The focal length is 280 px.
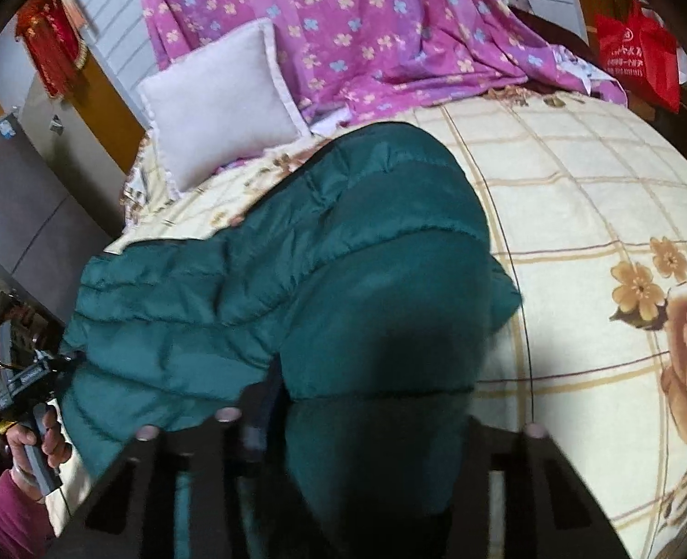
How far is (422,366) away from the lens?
74 mm

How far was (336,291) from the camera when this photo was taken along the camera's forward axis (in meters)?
0.099

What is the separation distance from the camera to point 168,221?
0.518 metres

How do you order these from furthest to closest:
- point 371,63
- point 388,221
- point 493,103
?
point 371,63, point 493,103, point 388,221

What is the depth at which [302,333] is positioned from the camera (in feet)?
0.320

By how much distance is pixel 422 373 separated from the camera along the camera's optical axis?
0.240 feet

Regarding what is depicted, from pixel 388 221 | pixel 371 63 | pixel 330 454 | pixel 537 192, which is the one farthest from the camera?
pixel 371 63

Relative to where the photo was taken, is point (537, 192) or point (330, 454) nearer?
point (330, 454)

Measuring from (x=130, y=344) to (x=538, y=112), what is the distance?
1.818 ft

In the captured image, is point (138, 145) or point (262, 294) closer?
point (262, 294)

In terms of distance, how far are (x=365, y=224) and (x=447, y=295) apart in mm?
43

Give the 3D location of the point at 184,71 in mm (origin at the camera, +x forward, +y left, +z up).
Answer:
(487, 404, 542)

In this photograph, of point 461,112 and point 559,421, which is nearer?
point 559,421

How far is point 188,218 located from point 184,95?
352 mm

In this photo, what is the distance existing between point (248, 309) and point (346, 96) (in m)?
0.705

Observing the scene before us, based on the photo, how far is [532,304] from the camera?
155 millimetres

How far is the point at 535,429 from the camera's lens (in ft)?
0.201

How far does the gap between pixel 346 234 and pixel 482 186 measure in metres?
0.199

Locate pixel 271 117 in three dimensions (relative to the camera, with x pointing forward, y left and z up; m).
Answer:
(0.568, 0.167, 0.383)

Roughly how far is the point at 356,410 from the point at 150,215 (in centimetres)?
90.1

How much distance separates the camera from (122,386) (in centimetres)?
13.6

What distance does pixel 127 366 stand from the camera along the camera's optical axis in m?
0.144

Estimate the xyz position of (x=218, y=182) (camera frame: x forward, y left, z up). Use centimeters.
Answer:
(55.3, 27.3, 21.6)
